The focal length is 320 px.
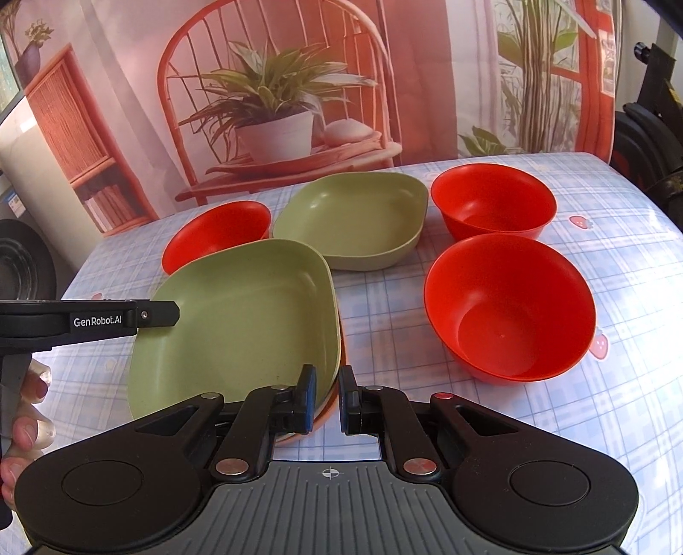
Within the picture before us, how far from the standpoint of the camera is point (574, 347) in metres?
0.147

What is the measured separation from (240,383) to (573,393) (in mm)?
219

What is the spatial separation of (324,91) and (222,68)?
0.586ft

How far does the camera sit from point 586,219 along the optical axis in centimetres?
26.0

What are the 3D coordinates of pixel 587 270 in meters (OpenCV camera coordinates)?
(0.239, -0.026, 0.221)

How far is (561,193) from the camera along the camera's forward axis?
29.7cm

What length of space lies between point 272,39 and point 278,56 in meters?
0.034

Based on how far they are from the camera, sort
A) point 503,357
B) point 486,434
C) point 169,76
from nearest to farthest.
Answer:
point 486,434 < point 503,357 < point 169,76

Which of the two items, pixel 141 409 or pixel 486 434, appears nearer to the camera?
pixel 486 434

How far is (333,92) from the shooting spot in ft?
1.491

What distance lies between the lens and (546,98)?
410 millimetres

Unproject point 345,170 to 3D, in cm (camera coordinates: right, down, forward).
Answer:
(3.4, -24.1, 56.6)

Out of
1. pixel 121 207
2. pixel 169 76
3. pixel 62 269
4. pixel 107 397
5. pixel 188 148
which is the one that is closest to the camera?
pixel 107 397

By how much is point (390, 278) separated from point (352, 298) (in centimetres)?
3.7

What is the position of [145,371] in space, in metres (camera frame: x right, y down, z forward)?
(-0.118, 0.047, 0.178)

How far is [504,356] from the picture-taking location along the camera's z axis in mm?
194

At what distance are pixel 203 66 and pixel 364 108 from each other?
0.289 metres

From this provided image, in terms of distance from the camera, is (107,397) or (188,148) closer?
(107,397)

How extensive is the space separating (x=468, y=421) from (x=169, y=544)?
7.5 centimetres

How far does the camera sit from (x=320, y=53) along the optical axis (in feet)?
1.313

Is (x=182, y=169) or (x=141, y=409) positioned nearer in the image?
(x=141, y=409)

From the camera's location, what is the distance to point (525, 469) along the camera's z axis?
1.91 inches

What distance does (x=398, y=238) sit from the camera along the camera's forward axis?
0.296m
